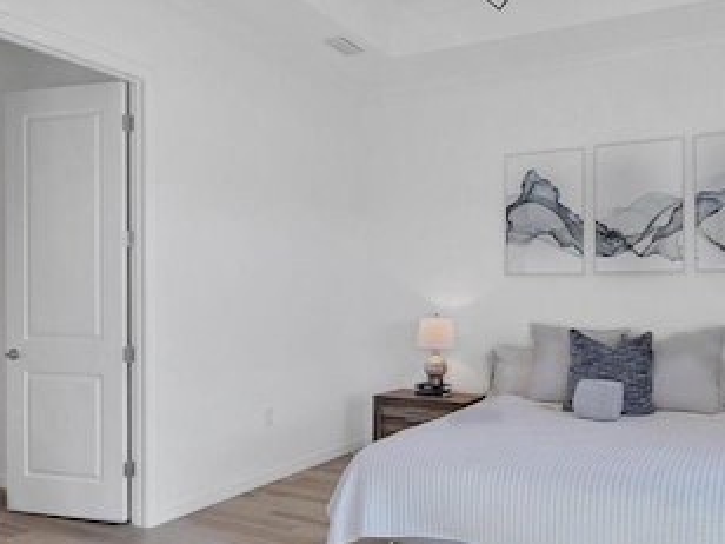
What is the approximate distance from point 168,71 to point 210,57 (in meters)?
0.36

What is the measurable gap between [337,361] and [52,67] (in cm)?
261

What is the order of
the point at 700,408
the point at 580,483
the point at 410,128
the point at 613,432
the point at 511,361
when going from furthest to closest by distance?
1. the point at 410,128
2. the point at 511,361
3. the point at 700,408
4. the point at 613,432
5. the point at 580,483

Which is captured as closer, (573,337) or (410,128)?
(573,337)

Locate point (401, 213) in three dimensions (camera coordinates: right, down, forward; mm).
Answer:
(318, -440, 5371)

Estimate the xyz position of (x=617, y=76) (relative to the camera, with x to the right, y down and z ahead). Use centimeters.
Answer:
(169, -128, 451)

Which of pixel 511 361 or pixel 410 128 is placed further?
pixel 410 128

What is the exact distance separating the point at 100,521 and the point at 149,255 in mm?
1416

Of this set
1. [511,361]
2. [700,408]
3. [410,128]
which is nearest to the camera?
[700,408]

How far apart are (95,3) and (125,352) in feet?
5.53

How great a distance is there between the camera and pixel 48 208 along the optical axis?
3.98m

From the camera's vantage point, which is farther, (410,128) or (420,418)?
(410,128)

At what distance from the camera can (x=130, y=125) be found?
12.4 feet

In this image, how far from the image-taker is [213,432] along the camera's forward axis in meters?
4.13

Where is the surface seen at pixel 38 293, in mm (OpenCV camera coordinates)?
(-1707, 125, 3985)

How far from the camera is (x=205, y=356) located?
411 cm

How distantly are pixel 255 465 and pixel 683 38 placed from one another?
3762 mm

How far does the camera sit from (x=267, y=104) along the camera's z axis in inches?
182

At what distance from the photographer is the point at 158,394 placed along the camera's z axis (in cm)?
380

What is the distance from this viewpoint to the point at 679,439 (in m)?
2.89

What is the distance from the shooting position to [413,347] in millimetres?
5244

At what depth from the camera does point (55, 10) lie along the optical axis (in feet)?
11.0

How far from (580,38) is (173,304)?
2.91 meters
